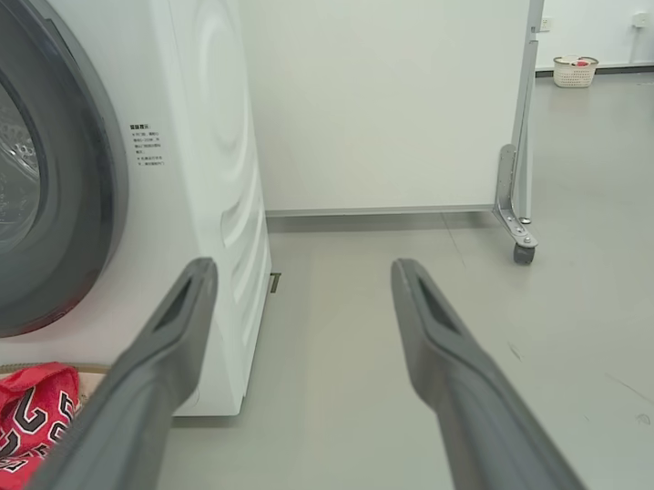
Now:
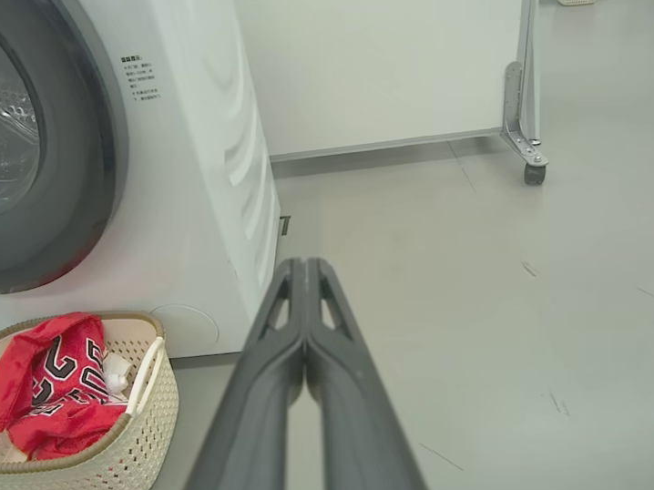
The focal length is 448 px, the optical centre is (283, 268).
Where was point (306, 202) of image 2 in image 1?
[298, 260]
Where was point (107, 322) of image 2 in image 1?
[83, 376]
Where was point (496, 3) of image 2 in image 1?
[495, 89]
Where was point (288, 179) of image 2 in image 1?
[282, 235]
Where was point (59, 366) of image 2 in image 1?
[29, 418]
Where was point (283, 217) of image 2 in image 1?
[274, 273]
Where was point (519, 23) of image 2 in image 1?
[515, 109]
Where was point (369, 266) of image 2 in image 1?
[356, 332]
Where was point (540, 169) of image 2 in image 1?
[529, 250]
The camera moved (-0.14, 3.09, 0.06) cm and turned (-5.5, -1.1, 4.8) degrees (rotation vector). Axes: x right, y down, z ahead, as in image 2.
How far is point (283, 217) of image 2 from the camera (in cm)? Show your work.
Same point in image 1: (274, 273)
Lens distortion: small
Corrected for the turn = (274, 273) rotated by (5.5, 1.1, -4.8) degrees = (281, 230)
Shift in y = 230 − 217 = 13 px
Pixels from centre = 230 − 268 = -38 px
Depth = (focal length × move down − pixels from centre × move ahead) / shift = (448 × 3.09 − (-38) × 0.06) / 13 = (1384.32 − (-2.28)) / 13 = 1386.6 / 13 = 106.7 cm
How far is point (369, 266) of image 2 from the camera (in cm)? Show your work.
Same point in image 1: (356, 332)
Lens distortion: small
Corrected for the turn = (356, 332) rotated by (5.5, 1.1, -4.8) degrees = (367, 282)
Shift in y = 282 − 266 = 16 px
Pixels from centre = 282 − 268 = 14 px
Depth = (focal length × move down − pixels from centre × move ahead) / shift = (448 × 3.09 − 14 × 0.06) / 16 = (1384.32 − 0.84) / 16 = 1383.48 / 16 = 86.5 cm
